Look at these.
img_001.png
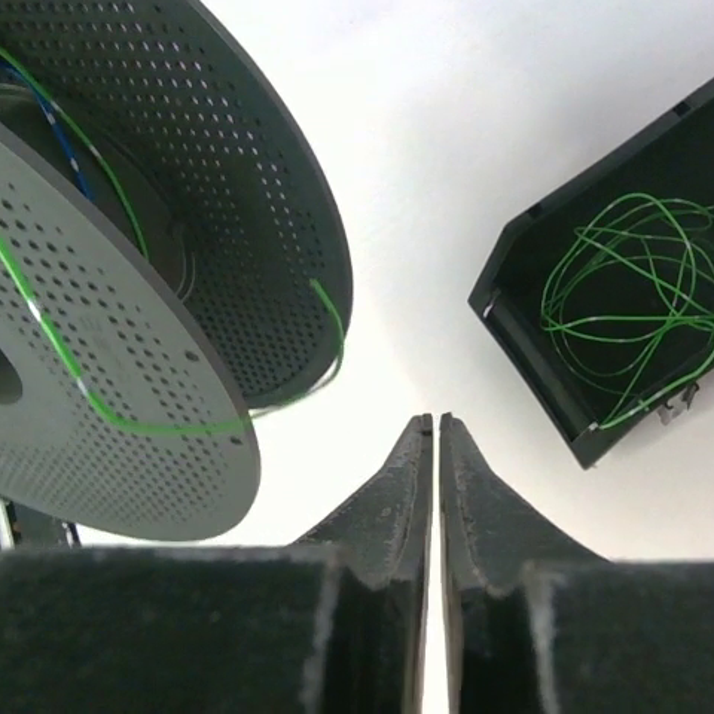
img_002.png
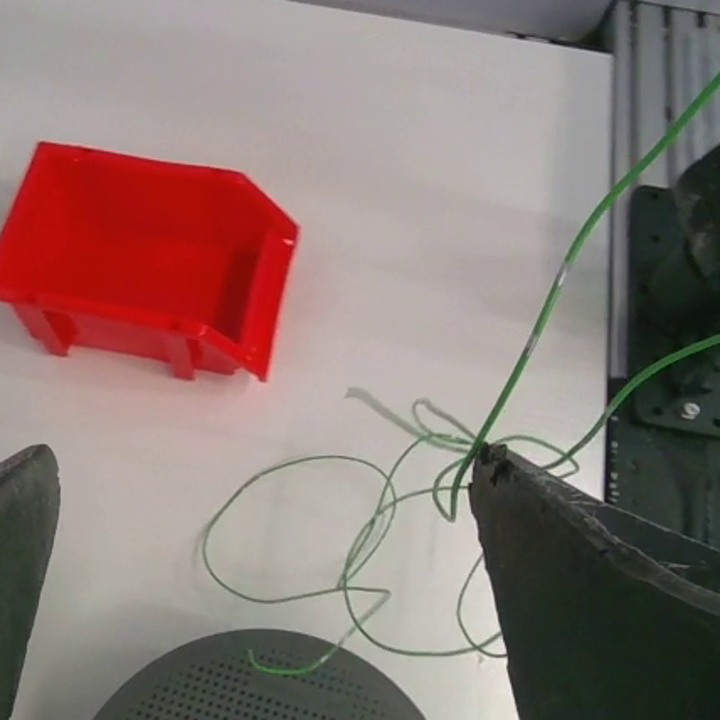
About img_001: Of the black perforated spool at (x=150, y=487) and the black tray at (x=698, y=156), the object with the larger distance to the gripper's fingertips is the black tray.
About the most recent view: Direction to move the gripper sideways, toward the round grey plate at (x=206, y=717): left.
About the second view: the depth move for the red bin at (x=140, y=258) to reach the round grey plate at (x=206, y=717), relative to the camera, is closer
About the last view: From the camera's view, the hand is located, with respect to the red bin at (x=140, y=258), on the right.
